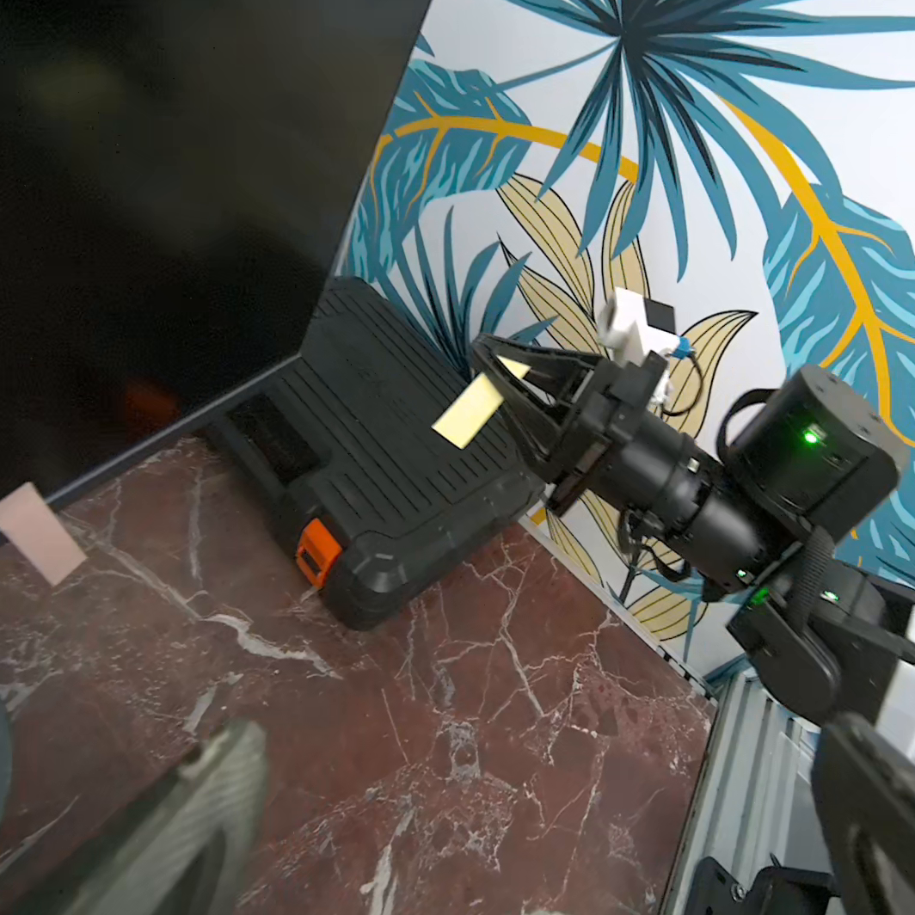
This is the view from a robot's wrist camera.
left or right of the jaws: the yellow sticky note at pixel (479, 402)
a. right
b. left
b.
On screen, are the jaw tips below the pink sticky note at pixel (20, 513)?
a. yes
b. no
a.
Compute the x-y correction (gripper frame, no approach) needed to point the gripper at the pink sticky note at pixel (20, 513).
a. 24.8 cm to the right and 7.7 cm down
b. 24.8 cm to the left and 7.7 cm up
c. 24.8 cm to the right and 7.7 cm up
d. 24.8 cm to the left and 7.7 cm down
d.
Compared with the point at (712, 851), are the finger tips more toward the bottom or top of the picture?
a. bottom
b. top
b.
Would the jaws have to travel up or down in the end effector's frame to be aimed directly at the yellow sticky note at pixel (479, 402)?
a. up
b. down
b.
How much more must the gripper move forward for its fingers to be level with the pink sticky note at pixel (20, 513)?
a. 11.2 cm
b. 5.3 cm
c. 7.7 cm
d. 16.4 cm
d.
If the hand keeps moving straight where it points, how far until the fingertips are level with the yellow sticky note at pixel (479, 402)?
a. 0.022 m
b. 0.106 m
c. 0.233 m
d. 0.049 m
c.
